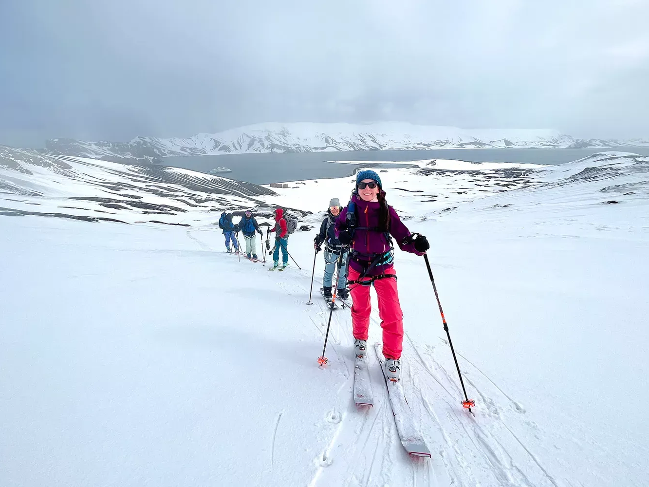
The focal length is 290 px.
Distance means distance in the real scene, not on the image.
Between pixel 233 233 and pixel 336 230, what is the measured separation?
1078 cm

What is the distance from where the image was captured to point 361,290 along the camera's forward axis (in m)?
4.04

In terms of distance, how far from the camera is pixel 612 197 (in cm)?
2380

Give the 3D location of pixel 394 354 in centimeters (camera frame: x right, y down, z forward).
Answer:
(93, 147, 380)

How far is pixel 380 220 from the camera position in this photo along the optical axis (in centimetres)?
391

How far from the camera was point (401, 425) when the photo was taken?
3005 millimetres

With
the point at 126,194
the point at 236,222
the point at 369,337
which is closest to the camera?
the point at 369,337

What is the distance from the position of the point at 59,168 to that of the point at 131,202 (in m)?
40.9

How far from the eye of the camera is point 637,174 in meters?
36.8

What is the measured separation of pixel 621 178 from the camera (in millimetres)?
34419

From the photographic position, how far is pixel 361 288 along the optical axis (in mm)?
4035

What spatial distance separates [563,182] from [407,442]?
61692 millimetres

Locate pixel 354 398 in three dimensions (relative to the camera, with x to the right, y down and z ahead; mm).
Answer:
(349, 1776, 3306)

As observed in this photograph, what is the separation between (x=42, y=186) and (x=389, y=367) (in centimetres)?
6297

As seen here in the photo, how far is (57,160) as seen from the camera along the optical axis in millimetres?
73437

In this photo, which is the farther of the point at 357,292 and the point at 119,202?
the point at 119,202

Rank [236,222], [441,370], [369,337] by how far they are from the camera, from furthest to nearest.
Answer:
[236,222]
[369,337]
[441,370]

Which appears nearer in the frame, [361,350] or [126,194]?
[361,350]

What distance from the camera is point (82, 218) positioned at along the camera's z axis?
21.3 metres

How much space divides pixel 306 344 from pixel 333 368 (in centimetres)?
75

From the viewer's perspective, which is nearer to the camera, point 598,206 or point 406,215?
point 598,206

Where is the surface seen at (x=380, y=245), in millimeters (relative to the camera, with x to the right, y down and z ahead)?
(765, 26, 3917)

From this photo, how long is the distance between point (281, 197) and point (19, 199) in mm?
50017
